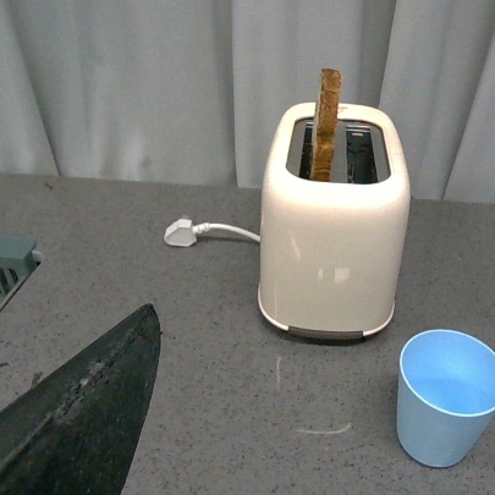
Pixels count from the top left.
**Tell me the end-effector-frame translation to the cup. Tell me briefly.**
You'd move 10.2cm right, 23.0cm down and 20.7cm forward.

